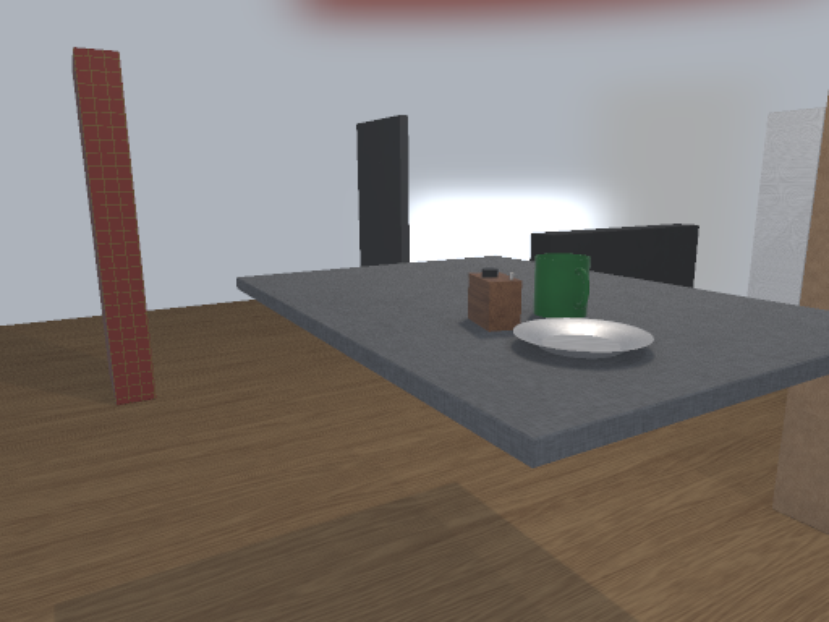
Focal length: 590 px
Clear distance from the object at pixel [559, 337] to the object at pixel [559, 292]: 5.5 cm
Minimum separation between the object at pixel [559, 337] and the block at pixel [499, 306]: 2.7 cm
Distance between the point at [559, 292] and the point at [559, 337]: 14.4 cm
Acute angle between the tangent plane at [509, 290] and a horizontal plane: 89 deg
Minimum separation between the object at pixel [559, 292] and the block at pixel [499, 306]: 6.8 cm
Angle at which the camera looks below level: 12 deg
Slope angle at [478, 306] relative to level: 90 deg
